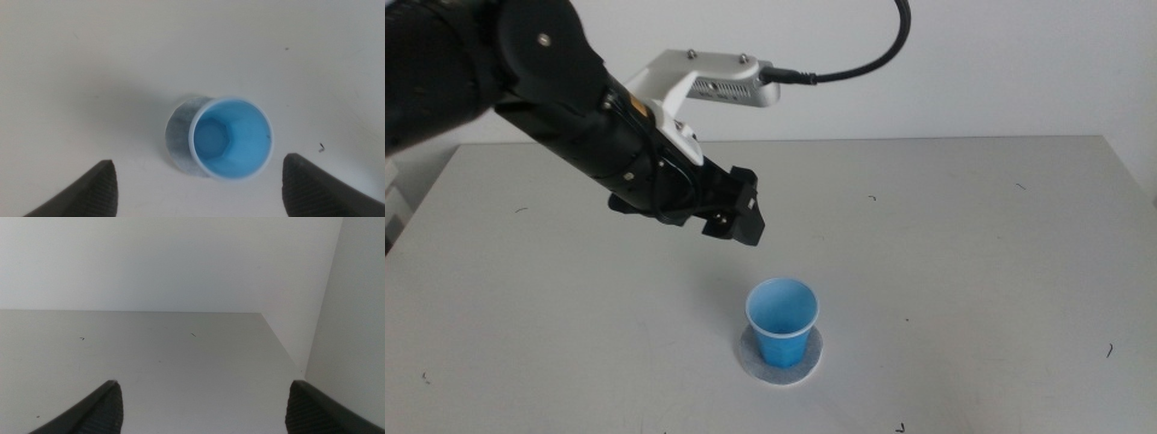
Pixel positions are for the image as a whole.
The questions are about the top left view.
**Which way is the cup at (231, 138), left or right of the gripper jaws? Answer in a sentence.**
The side of the gripper that the cup at (231, 138) is on is the right.

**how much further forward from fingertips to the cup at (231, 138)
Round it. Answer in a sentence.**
Projected onto the approach axis, the distance from the fingertips to the cup at (231, 138) comes to 15 centimetres.

